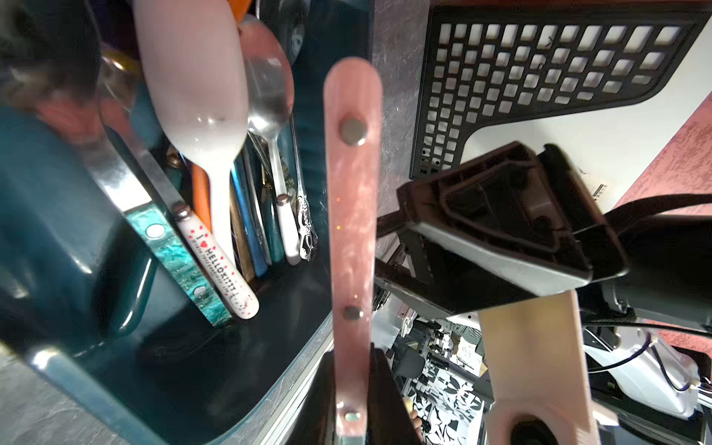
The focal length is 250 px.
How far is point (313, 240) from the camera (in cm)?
22.4
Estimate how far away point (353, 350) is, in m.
0.075
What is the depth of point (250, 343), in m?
0.181
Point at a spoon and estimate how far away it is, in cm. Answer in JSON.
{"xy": [268, 71], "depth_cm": 12.3}
